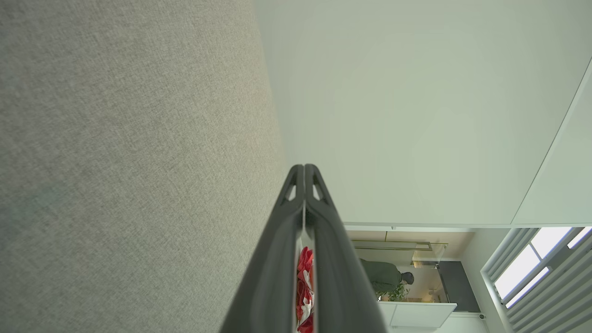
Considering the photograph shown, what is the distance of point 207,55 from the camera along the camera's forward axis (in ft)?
0.645

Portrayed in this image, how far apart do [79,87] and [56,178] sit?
45 mm

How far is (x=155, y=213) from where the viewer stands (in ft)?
0.489

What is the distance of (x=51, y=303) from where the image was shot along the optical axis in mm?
100

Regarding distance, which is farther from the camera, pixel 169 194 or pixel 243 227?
pixel 243 227

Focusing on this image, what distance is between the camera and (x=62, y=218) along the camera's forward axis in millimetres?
104

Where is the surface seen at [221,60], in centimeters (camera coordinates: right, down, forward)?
(-7.1, -9.6, 21.8)

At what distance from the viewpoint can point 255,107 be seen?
0.301m

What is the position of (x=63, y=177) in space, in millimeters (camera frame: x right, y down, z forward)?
(-111, 8, 103)

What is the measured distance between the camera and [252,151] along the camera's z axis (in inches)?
11.61

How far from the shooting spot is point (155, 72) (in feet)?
0.474

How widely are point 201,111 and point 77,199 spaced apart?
0.342 ft

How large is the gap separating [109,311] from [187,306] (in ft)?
0.214

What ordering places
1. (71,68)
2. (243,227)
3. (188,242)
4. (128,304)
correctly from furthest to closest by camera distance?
(243,227)
(188,242)
(128,304)
(71,68)

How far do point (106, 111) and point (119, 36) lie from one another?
4.3 cm

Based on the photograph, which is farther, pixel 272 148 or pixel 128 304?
pixel 272 148

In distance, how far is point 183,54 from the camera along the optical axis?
0.168 metres

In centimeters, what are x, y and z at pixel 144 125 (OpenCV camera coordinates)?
(-9.4, -2.1, 13.8)

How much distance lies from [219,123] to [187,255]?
0.117 meters

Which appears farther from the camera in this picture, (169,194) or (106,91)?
(169,194)

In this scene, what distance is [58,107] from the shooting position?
0.098m

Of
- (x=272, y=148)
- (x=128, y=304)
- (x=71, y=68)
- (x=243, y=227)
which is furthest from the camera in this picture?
(x=272, y=148)

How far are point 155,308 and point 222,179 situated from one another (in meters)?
0.112
